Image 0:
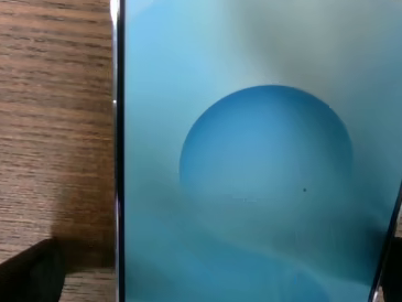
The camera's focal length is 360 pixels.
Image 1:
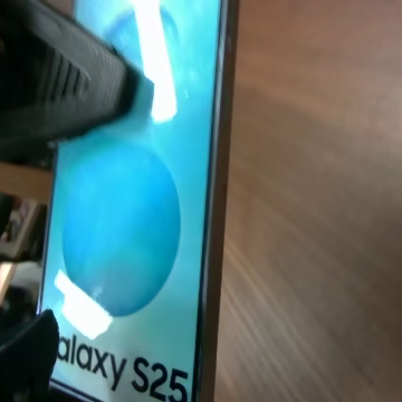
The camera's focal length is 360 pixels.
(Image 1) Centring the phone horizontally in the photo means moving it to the right.
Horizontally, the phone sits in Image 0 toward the right.
